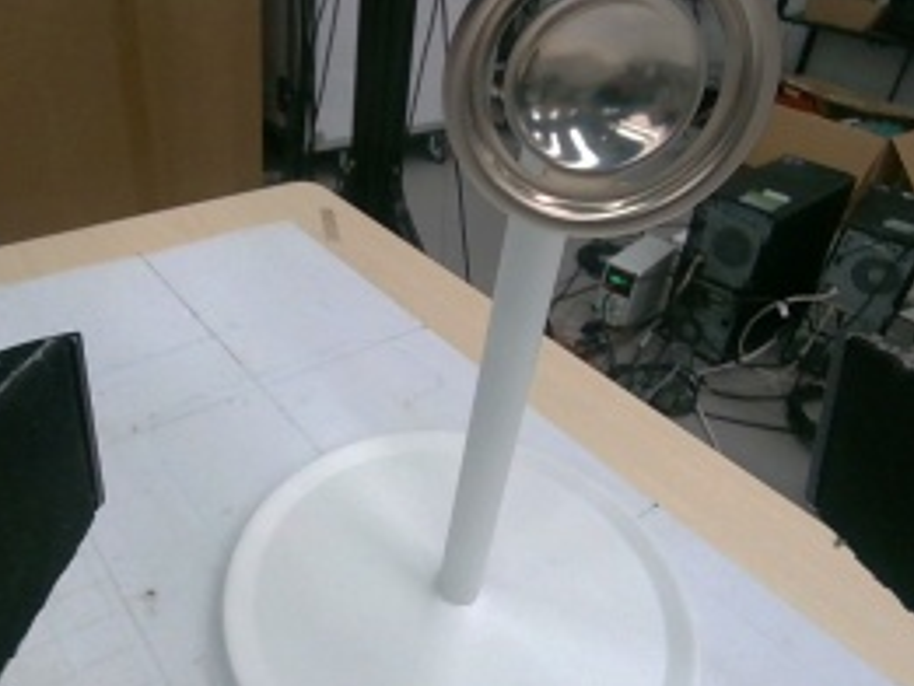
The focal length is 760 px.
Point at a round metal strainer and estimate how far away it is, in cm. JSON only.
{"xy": [614, 26], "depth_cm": 17.3}
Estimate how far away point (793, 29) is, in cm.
274.3
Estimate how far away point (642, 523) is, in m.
0.379
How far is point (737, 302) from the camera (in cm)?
151.6
